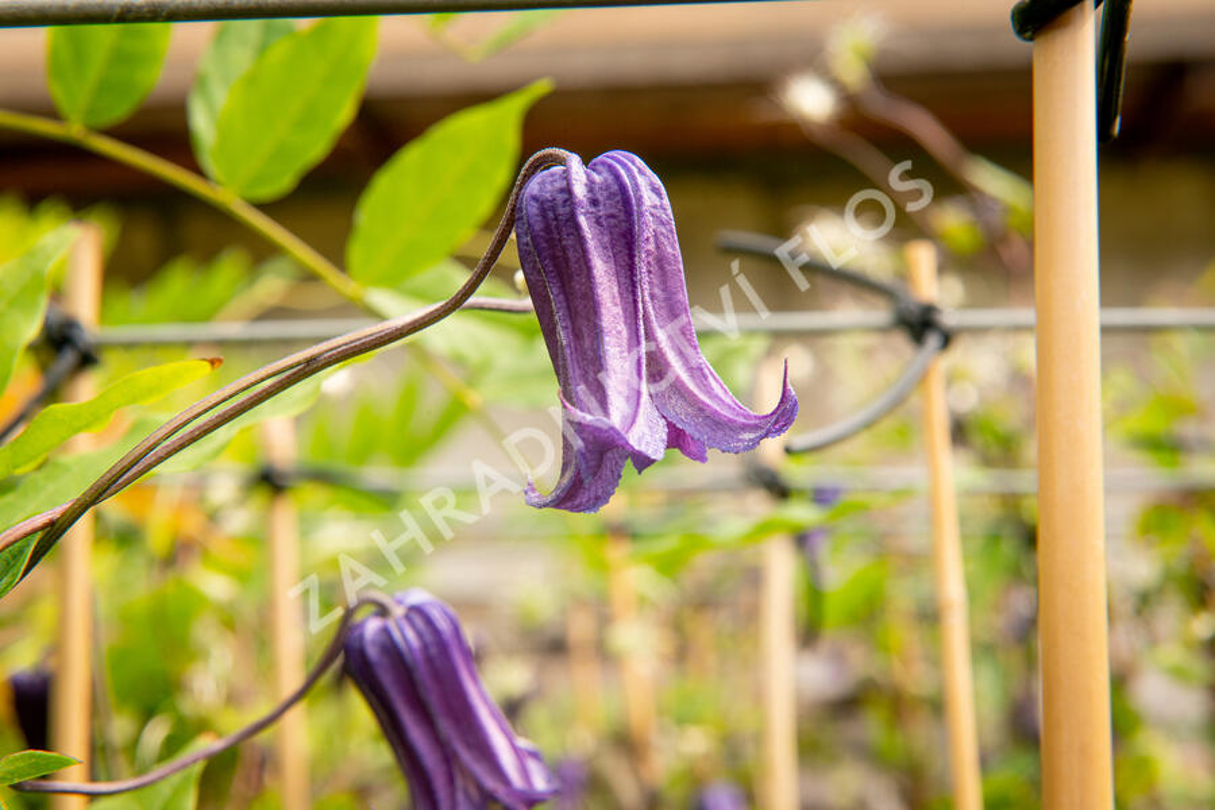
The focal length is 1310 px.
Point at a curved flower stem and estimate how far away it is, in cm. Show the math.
Location: (228, 739)
Opposite edges: (20, 790), (398, 609)
Size in the image = √((398 - 20)² + (790 - 609)²) = 419 px
Real size ≈ 6.3 cm
Depth = focal length · real size / size in the image = 1310 · 6.3 / 419 = 19.7 cm
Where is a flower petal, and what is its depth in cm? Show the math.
Location: (675, 327)
Opposite edges: (613, 151), (732, 451)
Size in the image = √((732 - 613)² + (451 - 151)²) = 323 px
Real size ≈ 4.1 cm
Depth = focal length · real size / size in the image = 1310 · 4.1 / 323 = 16.6 cm
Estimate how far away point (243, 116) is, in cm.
22.9
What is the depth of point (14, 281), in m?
0.20
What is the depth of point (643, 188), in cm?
16.6
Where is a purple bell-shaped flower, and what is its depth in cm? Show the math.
Location: (621, 330)
Opposite edges: (573, 157), (656, 459)
Size in the image = √((656 - 573)² + (459 - 157)²) = 313 px
Real size ≈ 3.9 cm
Depth = focal length · real size / size in the image = 1310 · 3.9 / 313 = 16.3 cm
